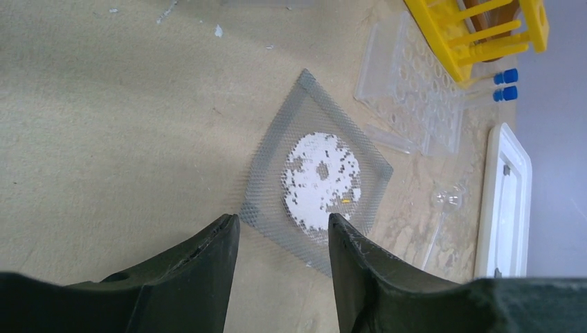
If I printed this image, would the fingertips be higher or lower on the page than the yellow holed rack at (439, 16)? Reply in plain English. In the image, the fingertips appear lower than the yellow holed rack at (439, 16).
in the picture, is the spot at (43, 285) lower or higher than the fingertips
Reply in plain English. The spot at (43, 285) is lower in the picture.
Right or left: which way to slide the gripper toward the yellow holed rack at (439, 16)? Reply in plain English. right
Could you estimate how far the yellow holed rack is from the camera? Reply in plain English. Roughly 33.3 cm from the viewpoint.
